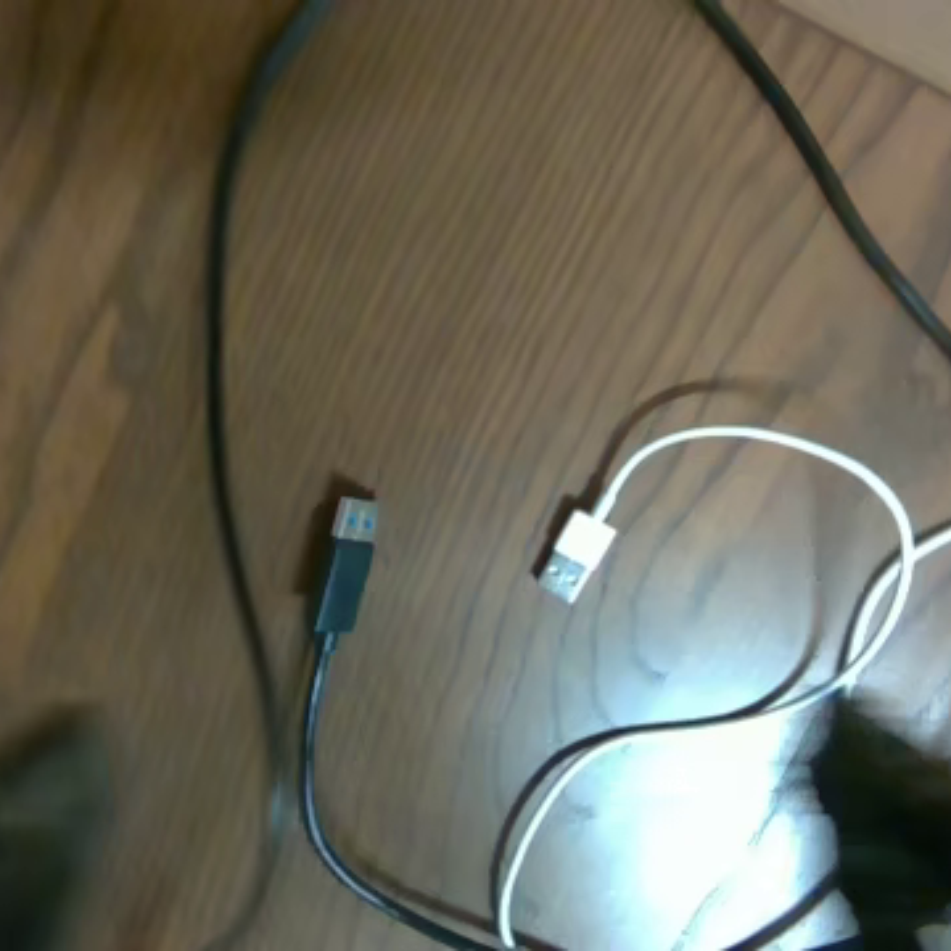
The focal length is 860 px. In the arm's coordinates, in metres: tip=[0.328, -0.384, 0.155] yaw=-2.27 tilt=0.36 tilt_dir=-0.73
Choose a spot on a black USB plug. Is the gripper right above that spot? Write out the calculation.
Black USB plug: at (355, 511)
Spot straight below the gripper: (431, 550)
Gap right in the image ≈ -0.022 m
Gap up in the image ≈ 0.013 m
Image right, in the arm's axes = (cos(yaw), sin(yaw)) = (cos(-2.27), sin(-2.27)) = (-0.644, -0.765)
Image up, in the arm's axes = (-sin(yaw), cos(yaw)) = (0.765, -0.644)
Move = gap right × image right + gap up × image up = -0.022 × (-0.644, -0.765) + 0.013 × (0.765, -0.644) = (0.024, 0.008) m
Target = tip + move = (0.328, -0.384) + (0.024, 0.008) = (0.352, -0.376) m
Length of the move = √(0.024² + 0.008²) = 0.025 m
Lined up (within 0.02 m)? 0.025 ≥ 0.02, so no
